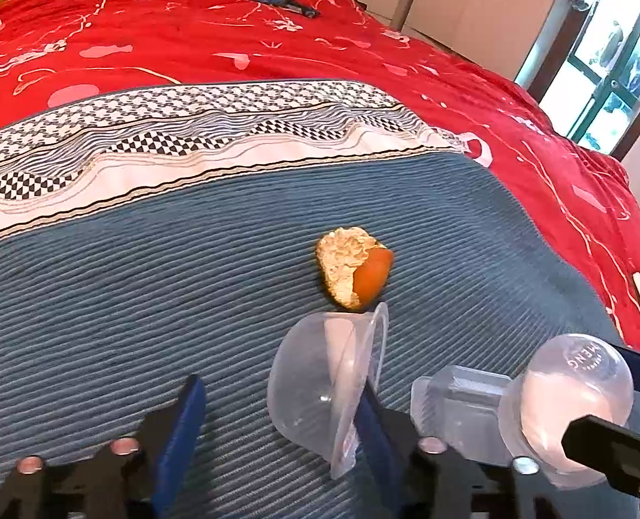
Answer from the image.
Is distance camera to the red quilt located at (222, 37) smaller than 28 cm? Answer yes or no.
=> No
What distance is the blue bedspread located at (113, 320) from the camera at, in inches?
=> 5.3 in
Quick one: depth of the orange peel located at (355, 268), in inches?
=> 6.9 in
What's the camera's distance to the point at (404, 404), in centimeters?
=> 15.5 cm
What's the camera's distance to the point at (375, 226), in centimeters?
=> 23.6 cm
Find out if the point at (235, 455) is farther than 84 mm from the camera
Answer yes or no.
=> Yes
